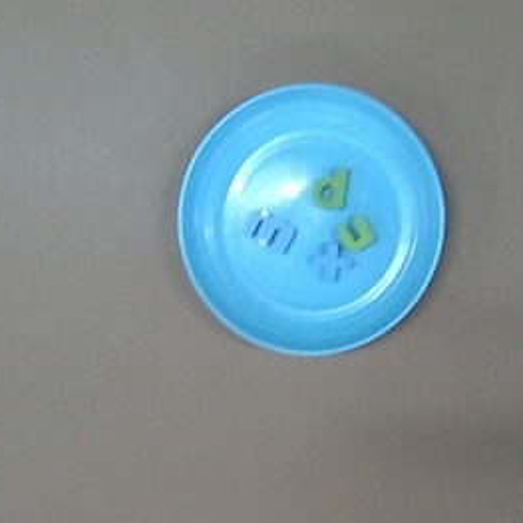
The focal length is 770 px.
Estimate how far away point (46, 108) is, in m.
0.59
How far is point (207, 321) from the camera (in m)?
0.62
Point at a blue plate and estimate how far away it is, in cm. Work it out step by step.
Pixel: (221, 287)
Endpoints: (312, 84), (312, 354)
Apparent span = 354 - 84 = 270 px
Real span: about 19.9 cm
Depth = focal length * real span / apparent span = 770 * 19.9 / 270 = 56.8 cm
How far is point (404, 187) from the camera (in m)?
0.58
